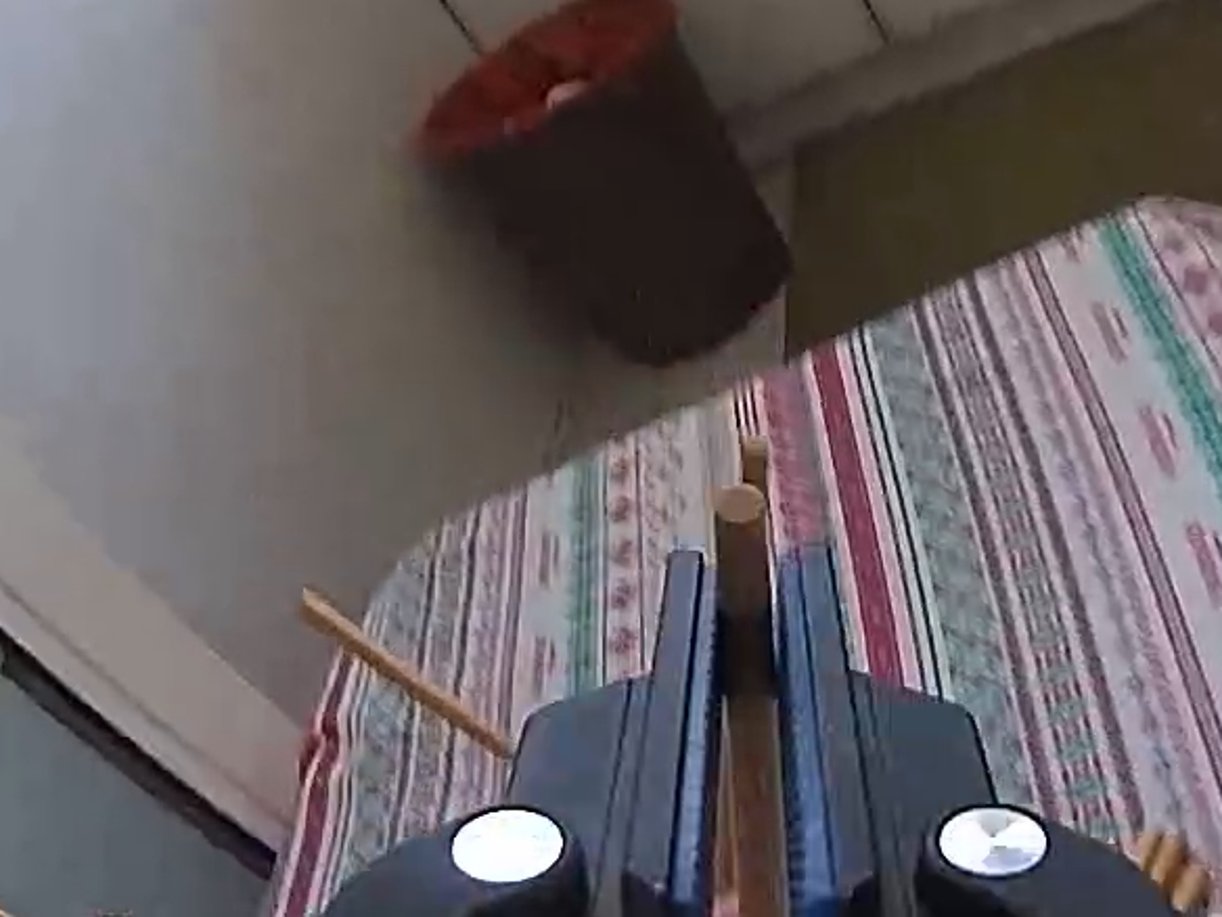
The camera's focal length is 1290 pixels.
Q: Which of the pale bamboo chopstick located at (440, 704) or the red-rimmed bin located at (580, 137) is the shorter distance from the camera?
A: the pale bamboo chopstick
